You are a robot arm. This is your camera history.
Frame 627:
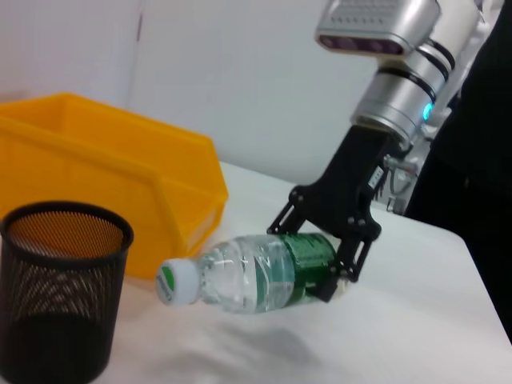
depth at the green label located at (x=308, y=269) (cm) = 37.1
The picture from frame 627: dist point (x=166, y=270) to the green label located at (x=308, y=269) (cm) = 11.1
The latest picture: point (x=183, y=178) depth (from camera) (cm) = 55.6
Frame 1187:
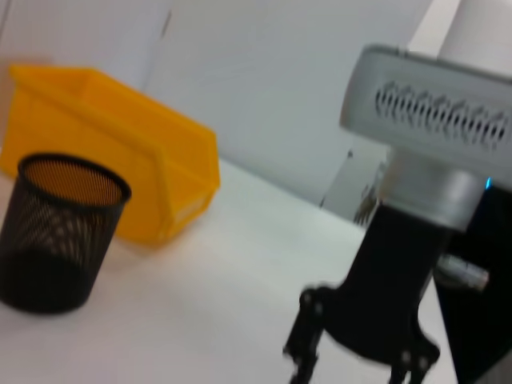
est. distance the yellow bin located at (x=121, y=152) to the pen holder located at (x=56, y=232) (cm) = 14.8
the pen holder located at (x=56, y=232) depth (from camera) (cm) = 34.7
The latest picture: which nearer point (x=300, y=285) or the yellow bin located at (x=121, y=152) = yellow bin located at (x=121, y=152)
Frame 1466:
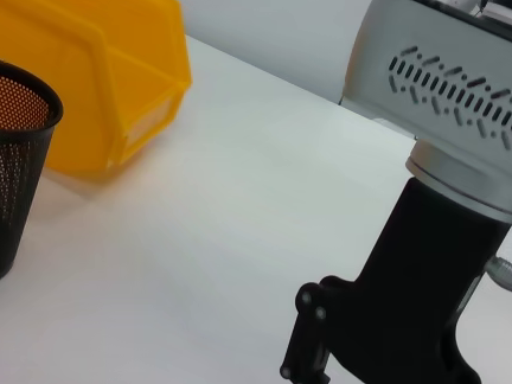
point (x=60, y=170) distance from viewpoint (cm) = 51.4
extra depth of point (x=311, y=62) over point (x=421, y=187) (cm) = 60.7
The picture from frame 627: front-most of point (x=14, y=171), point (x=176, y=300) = point (x=176, y=300)
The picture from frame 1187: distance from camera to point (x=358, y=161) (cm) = 257.5
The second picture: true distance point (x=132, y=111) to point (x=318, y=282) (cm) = 31.6
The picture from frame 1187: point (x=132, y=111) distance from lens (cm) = 60.6
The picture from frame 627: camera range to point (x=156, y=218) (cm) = 43.6
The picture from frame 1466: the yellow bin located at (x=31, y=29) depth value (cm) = 46.3
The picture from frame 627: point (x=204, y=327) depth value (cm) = 42.8
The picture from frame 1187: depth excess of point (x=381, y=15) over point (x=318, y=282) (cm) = 19.5
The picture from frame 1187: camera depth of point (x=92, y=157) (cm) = 49.0
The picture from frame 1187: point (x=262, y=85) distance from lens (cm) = 87.7
